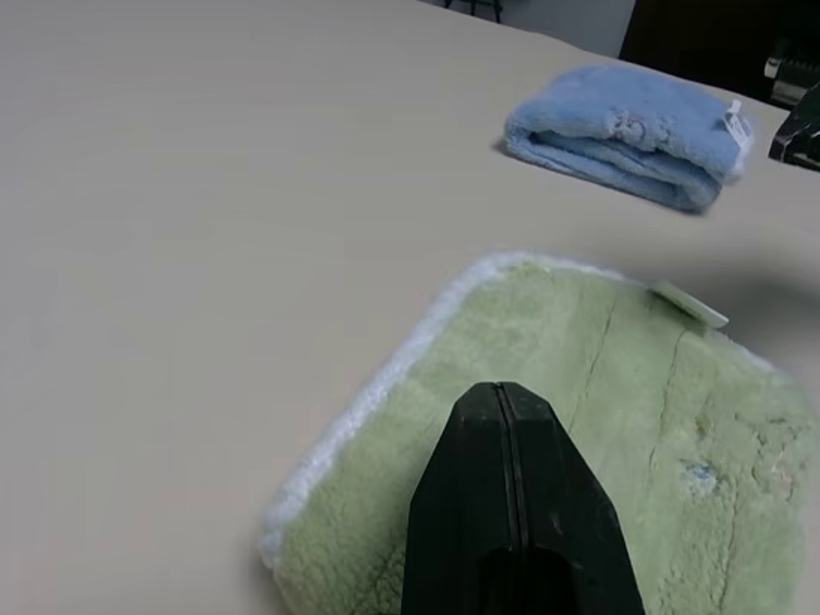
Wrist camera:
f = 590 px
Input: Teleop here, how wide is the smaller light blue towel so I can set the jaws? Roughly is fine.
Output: around 0.15 meters
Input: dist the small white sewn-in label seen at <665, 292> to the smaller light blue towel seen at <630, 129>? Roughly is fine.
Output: around 0.19 meters
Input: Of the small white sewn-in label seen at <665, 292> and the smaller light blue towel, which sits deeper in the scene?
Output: the smaller light blue towel
